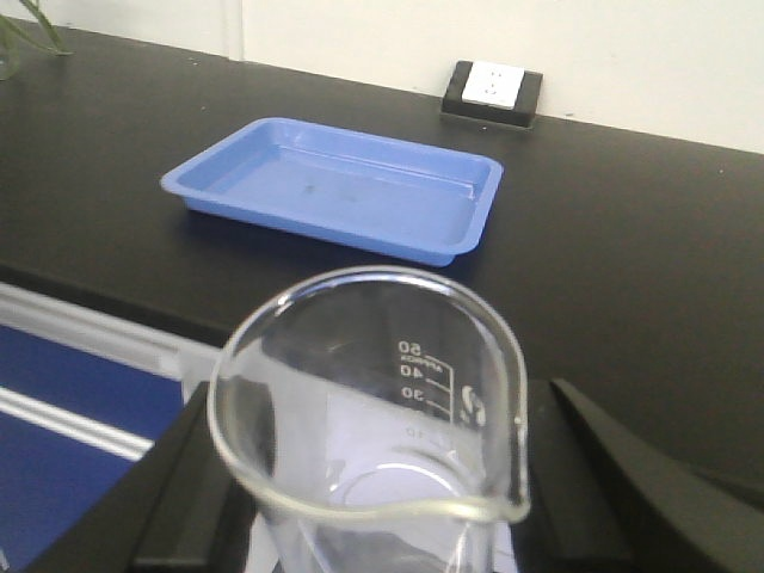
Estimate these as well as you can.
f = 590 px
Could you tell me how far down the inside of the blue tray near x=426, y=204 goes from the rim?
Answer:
Approx. 29 mm
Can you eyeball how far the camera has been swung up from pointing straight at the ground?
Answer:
Approx. 56°
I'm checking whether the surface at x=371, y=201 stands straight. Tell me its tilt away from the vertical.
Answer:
Approx. 89°
